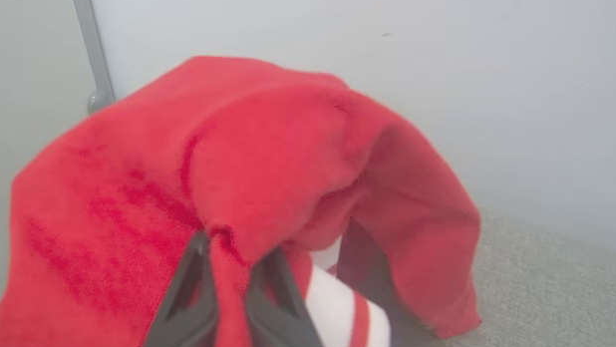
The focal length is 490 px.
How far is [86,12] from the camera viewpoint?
2.136ft

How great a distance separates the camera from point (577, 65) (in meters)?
0.468

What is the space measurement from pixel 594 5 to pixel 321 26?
25.4 cm

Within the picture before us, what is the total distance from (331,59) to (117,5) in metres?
0.326

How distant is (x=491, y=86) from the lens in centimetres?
51.2

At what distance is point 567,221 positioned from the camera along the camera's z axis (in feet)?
1.835

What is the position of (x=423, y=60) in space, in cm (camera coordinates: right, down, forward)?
(11.6, -11.6, 52.7)

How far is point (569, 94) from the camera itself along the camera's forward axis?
485mm

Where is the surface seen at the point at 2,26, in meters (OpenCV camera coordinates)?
(-0.351, -0.171, 0.528)

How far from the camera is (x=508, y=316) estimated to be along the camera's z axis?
1.056 feet

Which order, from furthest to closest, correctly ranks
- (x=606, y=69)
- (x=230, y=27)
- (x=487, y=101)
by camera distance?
(x=230, y=27) → (x=487, y=101) → (x=606, y=69)

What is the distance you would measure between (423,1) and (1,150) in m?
0.518

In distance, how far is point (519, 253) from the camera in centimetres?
37.2

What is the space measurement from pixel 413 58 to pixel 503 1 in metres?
0.100

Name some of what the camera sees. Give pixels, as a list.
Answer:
- garment (175, 193)

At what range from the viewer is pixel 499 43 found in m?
0.485

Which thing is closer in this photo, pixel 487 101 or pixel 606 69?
pixel 606 69
